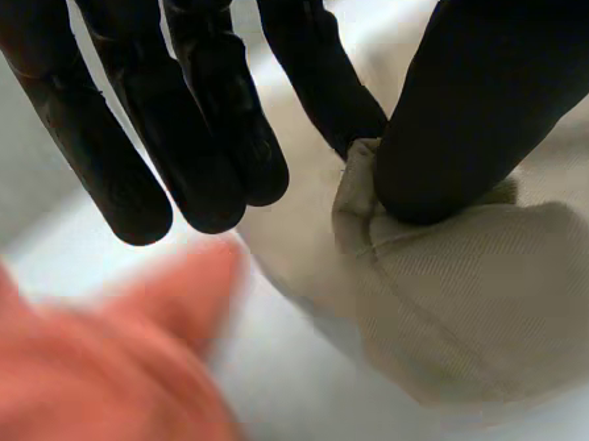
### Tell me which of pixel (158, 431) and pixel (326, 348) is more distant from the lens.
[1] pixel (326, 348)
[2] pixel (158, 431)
1

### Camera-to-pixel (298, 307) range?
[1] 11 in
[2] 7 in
1

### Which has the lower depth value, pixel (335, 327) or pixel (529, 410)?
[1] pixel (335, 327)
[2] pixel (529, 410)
2

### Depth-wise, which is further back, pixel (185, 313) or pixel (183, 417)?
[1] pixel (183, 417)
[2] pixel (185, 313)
2

